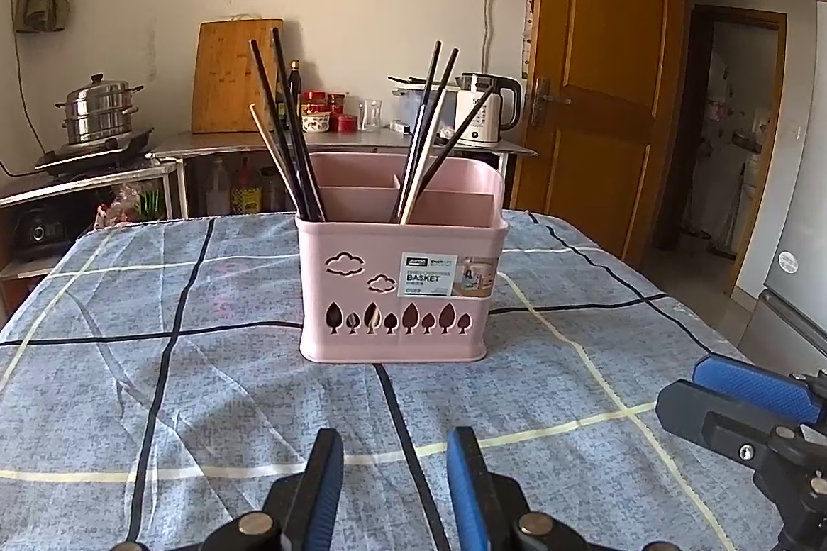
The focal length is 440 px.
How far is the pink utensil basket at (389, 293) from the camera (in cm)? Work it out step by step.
True span ~ 13.8 cm
Edges: (300, 257), (498, 257)
Apparent span = 498 - 300 = 198 px
Distance from the camera = focal length * true span / apparent span = 440 * 13.8 / 198 = 30.7 cm
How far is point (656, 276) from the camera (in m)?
2.388
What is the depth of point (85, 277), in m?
0.419
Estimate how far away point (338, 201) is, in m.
0.311
